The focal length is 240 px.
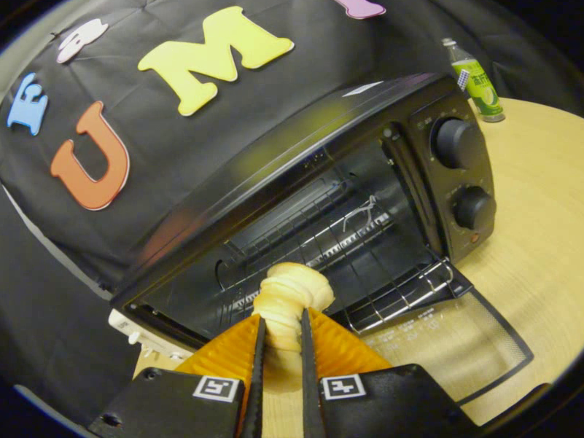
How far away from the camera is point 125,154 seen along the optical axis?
53.1 centimetres

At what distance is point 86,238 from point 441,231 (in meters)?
0.955

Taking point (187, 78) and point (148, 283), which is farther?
point (187, 78)

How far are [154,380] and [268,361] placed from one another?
0.210ft

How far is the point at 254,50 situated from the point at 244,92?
150 mm

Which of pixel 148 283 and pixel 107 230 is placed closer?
pixel 148 283

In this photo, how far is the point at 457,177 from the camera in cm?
12.9

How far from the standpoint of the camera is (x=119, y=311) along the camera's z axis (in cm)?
14.2

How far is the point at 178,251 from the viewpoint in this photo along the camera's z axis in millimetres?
134

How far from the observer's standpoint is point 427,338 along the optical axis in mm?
156

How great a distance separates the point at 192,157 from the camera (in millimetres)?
550

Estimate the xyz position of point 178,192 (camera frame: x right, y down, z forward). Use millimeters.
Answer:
(-298, -84, 580)

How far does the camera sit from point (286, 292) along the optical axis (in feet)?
0.475

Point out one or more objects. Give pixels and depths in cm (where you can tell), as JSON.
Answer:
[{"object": "green bottle", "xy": [479, 84]}, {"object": "table", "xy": [553, 196]}, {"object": "glass door", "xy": [452, 342]}, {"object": "open black toaster oven", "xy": [321, 196], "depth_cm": 36.5}]

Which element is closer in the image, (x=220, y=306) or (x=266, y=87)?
(x=220, y=306)

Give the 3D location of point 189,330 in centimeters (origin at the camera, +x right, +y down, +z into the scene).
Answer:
(-9.3, 11.5, 18.0)

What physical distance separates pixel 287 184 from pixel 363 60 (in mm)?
591

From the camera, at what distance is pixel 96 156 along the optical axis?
1.708ft
